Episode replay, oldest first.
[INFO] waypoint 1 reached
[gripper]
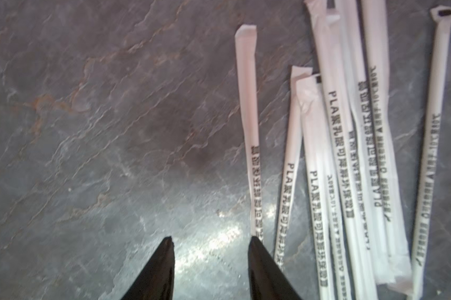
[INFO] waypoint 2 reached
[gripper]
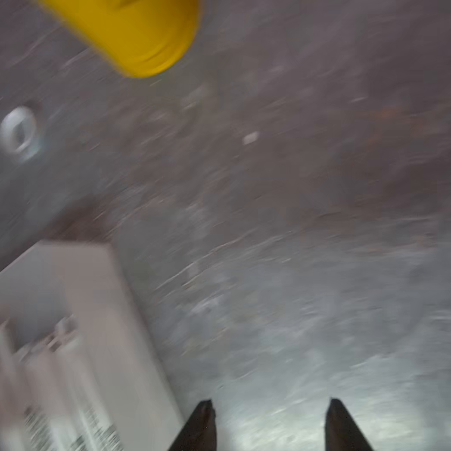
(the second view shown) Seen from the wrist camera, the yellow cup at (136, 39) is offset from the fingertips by 10 cm to the left.
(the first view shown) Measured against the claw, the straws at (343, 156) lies right.
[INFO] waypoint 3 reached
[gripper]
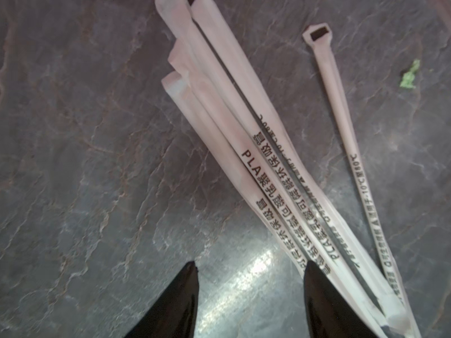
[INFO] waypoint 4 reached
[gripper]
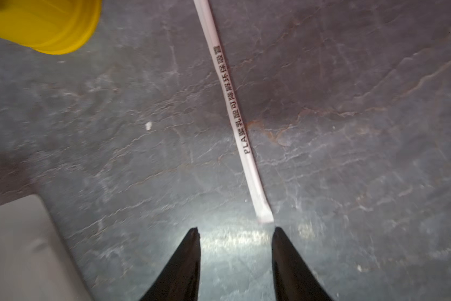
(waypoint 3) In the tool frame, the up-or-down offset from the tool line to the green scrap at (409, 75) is 8 cm up.
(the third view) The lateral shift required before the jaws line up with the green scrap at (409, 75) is 10 cm to the right.
